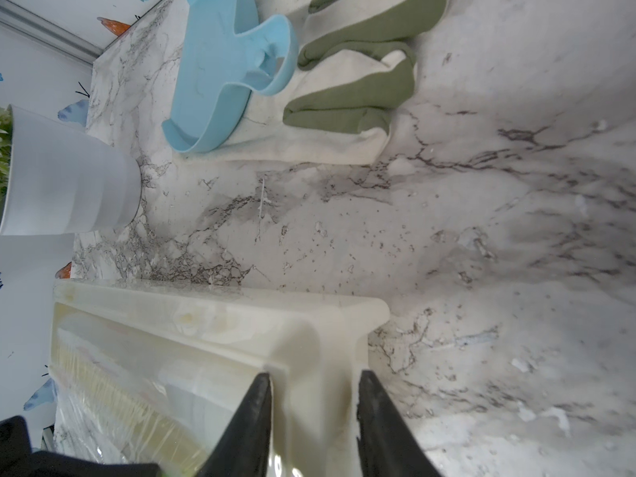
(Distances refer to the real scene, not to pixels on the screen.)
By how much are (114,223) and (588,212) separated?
1.401ft

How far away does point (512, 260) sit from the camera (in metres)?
0.120

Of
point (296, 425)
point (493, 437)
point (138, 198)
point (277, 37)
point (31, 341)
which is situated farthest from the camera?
point (31, 341)

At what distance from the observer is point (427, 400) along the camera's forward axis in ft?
0.446

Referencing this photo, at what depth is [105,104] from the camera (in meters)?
0.436

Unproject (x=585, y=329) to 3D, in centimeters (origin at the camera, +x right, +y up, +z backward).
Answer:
(10.3, -3.3, -10.6)

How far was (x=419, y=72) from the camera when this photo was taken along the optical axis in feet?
0.478

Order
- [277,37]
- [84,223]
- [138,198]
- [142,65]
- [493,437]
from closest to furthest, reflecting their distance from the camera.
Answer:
[493,437] < [277,37] < [84,223] < [138,198] < [142,65]

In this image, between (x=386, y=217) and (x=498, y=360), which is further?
(x=386, y=217)

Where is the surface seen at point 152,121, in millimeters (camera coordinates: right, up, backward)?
(-211, 139, -329)

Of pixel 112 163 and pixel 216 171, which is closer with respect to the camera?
pixel 216 171

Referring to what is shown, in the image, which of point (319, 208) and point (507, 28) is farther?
point (319, 208)

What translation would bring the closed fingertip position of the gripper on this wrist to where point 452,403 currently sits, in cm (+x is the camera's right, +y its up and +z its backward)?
(6.7, -2.3, -3.4)

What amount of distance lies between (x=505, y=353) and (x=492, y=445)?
1.52 inches

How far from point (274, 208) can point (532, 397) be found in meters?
0.171

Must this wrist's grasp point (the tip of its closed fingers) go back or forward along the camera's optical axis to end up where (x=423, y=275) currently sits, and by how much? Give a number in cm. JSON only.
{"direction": "forward", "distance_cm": 4.4}

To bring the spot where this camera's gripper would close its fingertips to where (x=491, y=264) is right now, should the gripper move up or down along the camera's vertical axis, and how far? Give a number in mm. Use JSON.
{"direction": "up", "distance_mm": 39}

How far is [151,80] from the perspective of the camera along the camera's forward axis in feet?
1.110

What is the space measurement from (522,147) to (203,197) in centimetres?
24.2

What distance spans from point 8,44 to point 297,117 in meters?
0.624

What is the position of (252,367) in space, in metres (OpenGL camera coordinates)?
(-0.025, -0.045, -0.100)

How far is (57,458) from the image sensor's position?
4.96 inches

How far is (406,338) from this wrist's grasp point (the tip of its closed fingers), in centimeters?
6.9

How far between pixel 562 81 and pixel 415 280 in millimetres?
99

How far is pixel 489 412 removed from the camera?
0.399 feet

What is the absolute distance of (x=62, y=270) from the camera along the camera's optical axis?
54.1cm

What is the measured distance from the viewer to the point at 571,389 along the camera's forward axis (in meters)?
0.108
